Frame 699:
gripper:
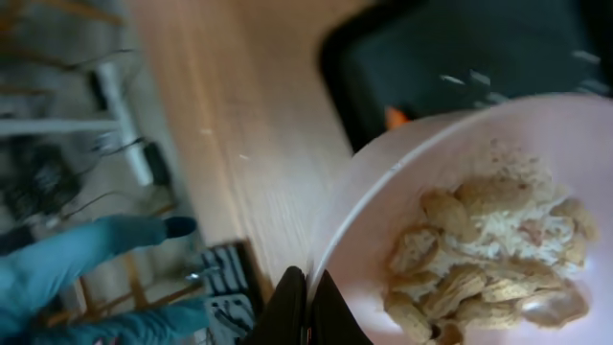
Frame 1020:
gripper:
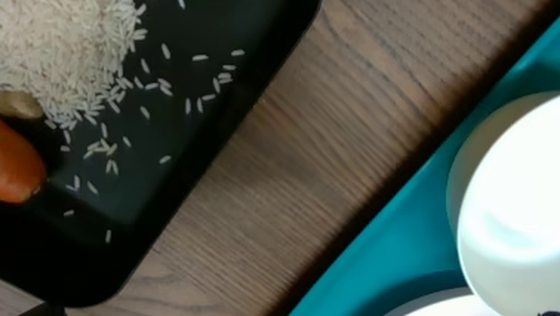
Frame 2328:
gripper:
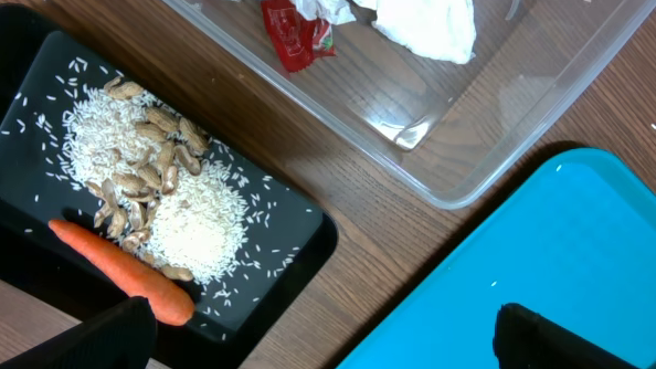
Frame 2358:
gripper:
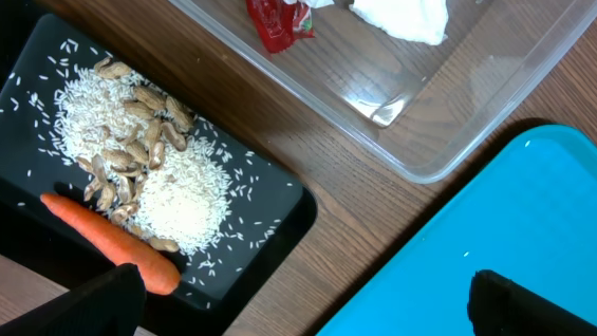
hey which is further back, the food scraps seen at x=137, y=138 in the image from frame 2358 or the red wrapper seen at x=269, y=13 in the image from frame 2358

Looks like the food scraps.

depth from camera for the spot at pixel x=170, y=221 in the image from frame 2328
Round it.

Roughly 29 centimetres from the viewpoint.

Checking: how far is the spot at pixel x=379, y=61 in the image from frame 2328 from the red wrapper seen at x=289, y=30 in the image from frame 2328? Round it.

Roughly 8 centimetres in a straight line.

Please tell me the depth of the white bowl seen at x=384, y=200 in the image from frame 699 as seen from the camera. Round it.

12 centimetres from the camera.

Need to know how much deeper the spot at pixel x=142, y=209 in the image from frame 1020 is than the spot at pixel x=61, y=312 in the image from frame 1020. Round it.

15 centimetres farther.

